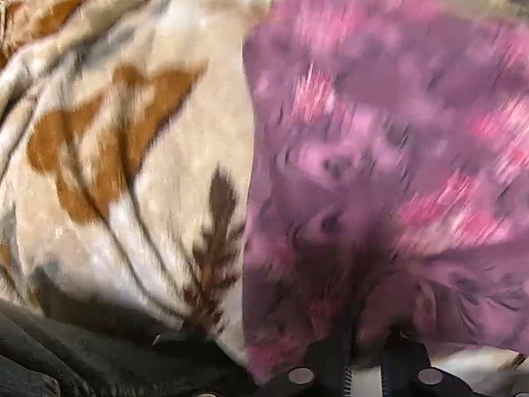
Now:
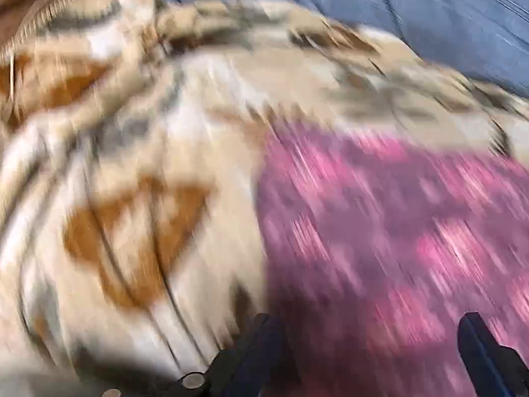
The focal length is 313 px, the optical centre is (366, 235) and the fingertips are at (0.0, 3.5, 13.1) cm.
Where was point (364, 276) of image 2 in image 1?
[396, 147]
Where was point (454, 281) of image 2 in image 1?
[521, 167]
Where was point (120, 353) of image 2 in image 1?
[80, 276]
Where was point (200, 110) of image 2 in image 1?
[194, 5]
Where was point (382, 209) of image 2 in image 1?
[419, 69]
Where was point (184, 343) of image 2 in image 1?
[145, 256]
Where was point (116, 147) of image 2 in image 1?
[101, 56]
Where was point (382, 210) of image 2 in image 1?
[419, 70]
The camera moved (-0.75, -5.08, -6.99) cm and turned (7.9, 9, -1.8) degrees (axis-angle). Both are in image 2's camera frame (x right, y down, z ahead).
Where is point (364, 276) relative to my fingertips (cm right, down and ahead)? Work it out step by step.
In image 1: (396, 147)
Lens distortion: small
Without the rotation = (396, 147) rotated by (-7.9, -9, 1.8) degrees = (348, 193)
Shift in y = 193 - 276 = -83 px
Pixels from centre = 193 - 235 = -42 px
Depth = (focal length × move down - pixels from centre × move ahead) / shift = (313 × (-5.08) - (-42) × (-6.99)) / (-83) = (-1590.04 - 293.58) / (-83) = -1883.62 / (-83) = 22.7 cm
Right of the camera = (x - centre x) × depth / focal length = (364 - 366) × 22.7 / 313 = -0.1 cm
Down from the camera = (y - centre y) × depth / focal length = (276 - 235) × 22.7 / 313 = 3.0 cm
Offset = (right, down, depth) - fingertips = (-0.1, 3.0, 22.7) - (0.0, 3.5, 13.1) = (-0.1, -0.5, 9.6) cm
Would the fingertips close on that exact spot? no
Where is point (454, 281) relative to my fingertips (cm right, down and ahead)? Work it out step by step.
In image 1: (521, 167)
Lens distortion: too large to triangulate
Estimated depth ≈ 25.4 cm
Right of the camera ≈ 7.4 cm
Down from the camera ≈ 3.8 cm
Offset = (right, down, depth) - fingertips = (7.4, 3.8, 25.4) - (0.0, 3.5, 13.1) = (7.4, 0.3, 12.3) cm
Would the fingertips close on that exact spot? no
